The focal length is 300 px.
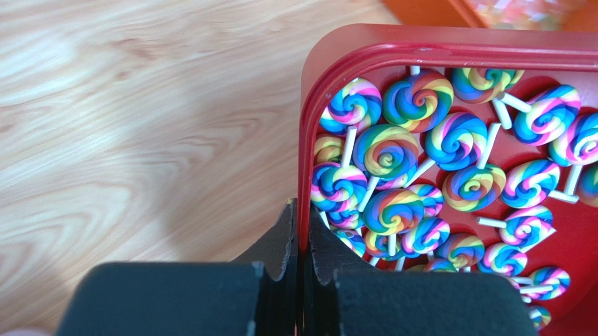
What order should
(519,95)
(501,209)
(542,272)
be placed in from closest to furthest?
(519,95)
(501,209)
(542,272)

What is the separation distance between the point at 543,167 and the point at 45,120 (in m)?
0.28

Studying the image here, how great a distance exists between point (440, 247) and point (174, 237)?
0.17 m

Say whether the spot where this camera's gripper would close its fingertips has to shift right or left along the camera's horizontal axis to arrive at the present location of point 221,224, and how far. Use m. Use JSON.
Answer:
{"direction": "left", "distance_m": 0.060}

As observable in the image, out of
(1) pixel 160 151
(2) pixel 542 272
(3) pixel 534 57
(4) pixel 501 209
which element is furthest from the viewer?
(1) pixel 160 151

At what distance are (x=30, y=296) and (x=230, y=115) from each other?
17.5 centimetres

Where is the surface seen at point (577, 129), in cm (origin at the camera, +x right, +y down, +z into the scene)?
(11.8, -1.8, 12.9)

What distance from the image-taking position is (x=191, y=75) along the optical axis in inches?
8.61

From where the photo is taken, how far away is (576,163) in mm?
136

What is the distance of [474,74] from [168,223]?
0.20 metres

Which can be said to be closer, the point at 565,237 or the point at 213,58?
the point at 565,237

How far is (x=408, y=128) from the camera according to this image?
123 mm

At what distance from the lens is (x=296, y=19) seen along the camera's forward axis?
23.9 centimetres

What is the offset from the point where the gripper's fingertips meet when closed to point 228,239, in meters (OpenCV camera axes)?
(-0.055, 0.032, 0.077)

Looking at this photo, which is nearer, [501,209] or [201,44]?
[501,209]

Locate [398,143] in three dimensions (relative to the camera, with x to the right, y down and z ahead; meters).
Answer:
(0.039, -0.011, 0.123)

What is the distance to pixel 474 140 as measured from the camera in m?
0.13

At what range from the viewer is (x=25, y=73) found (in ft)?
0.63

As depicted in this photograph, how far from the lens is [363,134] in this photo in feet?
0.40

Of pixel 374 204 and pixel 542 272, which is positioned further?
pixel 542 272

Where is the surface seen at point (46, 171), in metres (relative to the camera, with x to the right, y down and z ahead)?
(-0.167, 0.000, 0.195)

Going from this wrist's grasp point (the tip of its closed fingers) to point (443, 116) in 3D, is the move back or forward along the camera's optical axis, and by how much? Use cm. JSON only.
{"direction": "back", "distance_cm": 2.6}

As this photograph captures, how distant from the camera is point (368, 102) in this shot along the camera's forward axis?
0.12m

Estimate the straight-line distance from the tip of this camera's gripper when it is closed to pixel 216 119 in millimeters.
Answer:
113

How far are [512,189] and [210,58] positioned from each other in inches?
8.13

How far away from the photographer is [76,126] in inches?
7.85

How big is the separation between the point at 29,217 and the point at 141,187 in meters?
0.07
